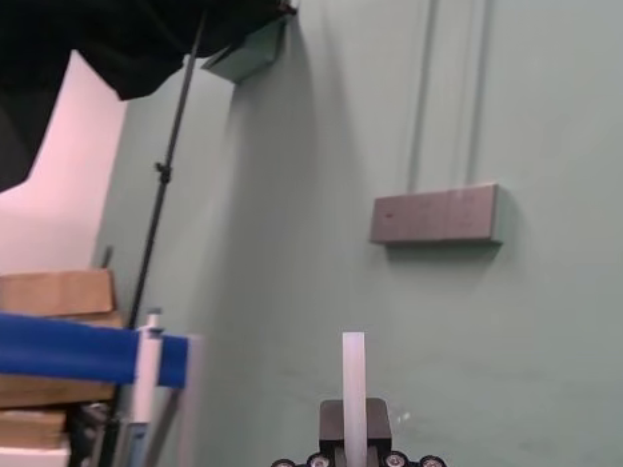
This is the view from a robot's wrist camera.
How far away does the spot at pixel (x=75, y=312) sit from the point where this was shot?
Options: 3.3 meters | 6.0 meters | 11.0 meters | 1.8 meters
=> 1.8 meters
Which object lies further away from the lens, the spot at pixel (x=571, y=264) or the spot at pixel (x=199, y=195)?
Options: the spot at pixel (x=199, y=195) | the spot at pixel (x=571, y=264)
=> the spot at pixel (x=199, y=195)
what is distance of the spot at pixel (x=207, y=411) to the camera
Options: 1.4 meters | 0.7 meters
=> 1.4 meters
